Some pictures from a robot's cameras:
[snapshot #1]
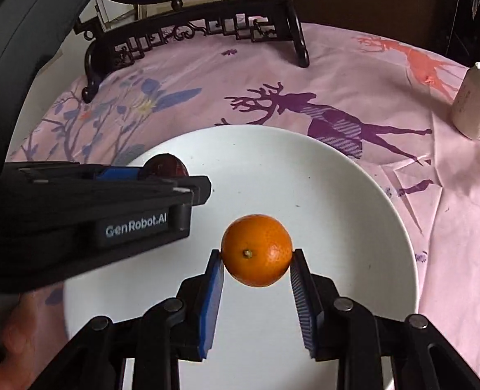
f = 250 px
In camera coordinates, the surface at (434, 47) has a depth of 61 cm.
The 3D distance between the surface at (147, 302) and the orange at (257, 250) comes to 12 cm.
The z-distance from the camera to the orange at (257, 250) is 10 cm.
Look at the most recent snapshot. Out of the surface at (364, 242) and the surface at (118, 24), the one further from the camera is the surface at (118, 24).
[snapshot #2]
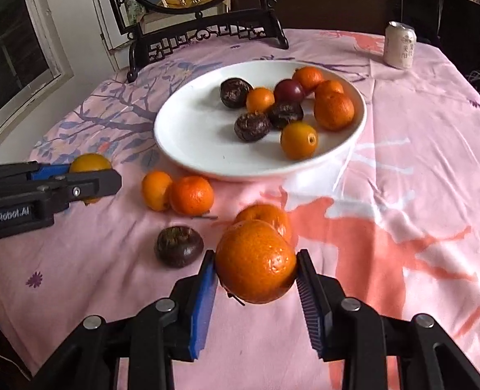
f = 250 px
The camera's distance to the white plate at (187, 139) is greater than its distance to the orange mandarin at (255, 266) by 20 cm.
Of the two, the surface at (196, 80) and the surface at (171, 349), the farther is the surface at (196, 80).
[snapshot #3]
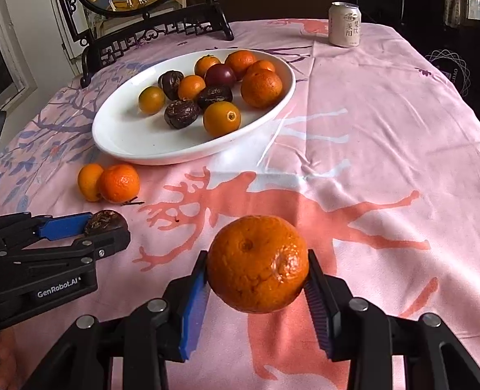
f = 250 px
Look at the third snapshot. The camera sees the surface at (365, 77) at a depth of 30 cm.
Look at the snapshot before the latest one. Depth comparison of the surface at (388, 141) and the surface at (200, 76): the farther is the surface at (200, 76).
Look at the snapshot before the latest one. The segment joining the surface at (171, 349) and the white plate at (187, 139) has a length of 26 cm.
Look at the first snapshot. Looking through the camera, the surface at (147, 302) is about 17 cm away.
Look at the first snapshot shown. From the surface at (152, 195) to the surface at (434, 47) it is 107 cm.
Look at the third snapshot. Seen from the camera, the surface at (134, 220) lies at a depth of 21 cm.
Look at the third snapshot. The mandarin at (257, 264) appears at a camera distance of 10 cm.
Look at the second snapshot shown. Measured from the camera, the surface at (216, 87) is 36 cm away.
